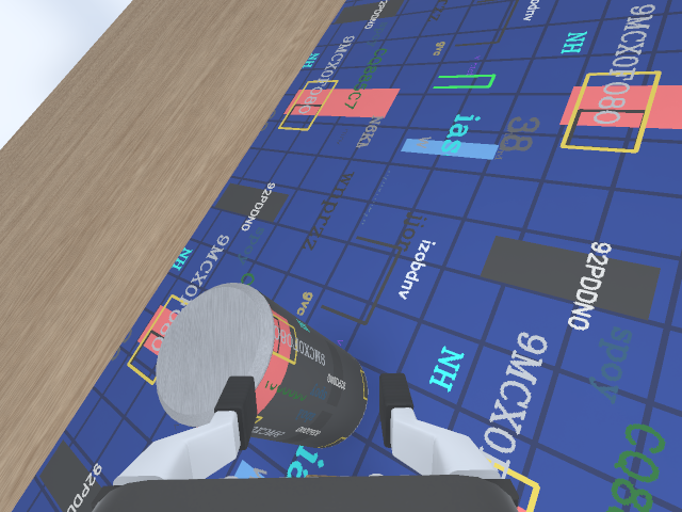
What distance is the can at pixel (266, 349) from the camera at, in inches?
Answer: 6
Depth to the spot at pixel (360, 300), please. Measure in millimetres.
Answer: 294
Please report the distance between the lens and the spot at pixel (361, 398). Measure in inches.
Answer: 10
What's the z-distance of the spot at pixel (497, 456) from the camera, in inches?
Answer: 8
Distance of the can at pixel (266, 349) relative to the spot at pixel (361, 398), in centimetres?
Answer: 11
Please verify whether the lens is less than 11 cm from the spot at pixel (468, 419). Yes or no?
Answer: no
